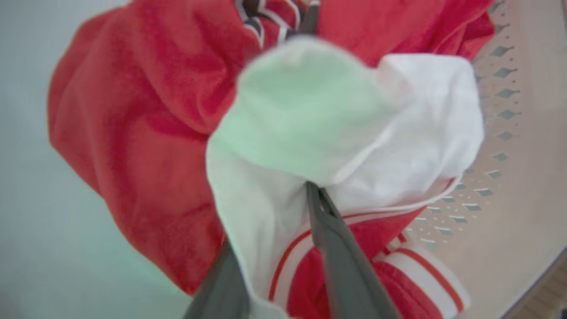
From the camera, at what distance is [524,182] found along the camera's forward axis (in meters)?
0.112

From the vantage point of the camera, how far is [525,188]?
110mm

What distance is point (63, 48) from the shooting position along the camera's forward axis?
0.311 feet

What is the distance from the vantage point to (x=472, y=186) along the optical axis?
0.127 meters

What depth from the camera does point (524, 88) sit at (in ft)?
0.373

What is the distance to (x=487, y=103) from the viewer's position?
0.128 m
